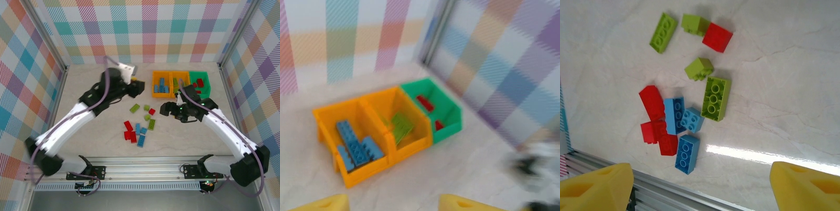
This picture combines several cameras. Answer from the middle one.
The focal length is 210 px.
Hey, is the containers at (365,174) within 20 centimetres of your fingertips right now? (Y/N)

N

